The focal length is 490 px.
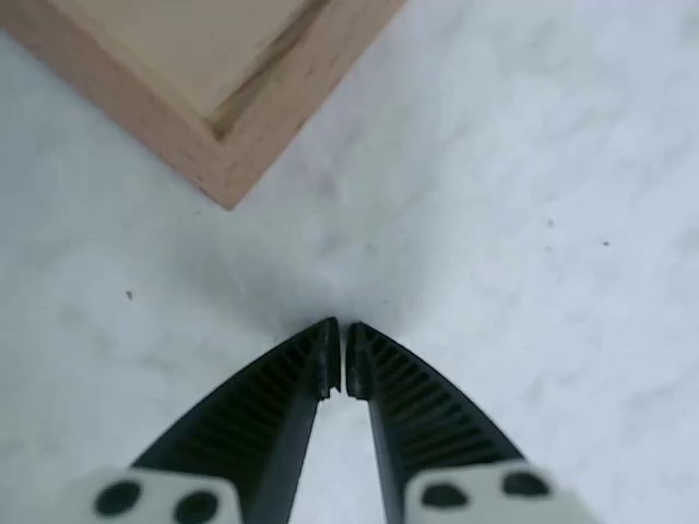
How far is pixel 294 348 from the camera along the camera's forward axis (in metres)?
0.108

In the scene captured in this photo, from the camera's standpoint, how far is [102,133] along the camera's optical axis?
0.327ft

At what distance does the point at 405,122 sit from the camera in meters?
0.099

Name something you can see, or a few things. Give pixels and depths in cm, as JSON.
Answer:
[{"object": "tray", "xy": [218, 143], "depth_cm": 9.3}]

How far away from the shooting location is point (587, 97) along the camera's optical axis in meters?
0.098

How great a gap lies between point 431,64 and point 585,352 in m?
0.076

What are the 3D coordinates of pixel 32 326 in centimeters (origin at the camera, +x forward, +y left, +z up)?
(11.6, 7.7, -1.5)

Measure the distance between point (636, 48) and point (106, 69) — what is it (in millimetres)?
98

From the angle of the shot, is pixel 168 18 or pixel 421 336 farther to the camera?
pixel 421 336

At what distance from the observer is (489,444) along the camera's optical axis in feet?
0.269

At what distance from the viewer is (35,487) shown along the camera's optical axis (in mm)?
135

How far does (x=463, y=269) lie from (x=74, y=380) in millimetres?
98

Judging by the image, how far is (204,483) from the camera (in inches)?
2.76

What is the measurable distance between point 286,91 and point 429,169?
33 mm

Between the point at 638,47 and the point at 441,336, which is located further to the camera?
the point at 441,336

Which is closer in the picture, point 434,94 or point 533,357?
point 434,94

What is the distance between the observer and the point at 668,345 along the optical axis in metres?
0.119

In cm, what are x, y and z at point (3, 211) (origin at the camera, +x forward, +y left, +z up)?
(10.5, 7.6, 1.1)
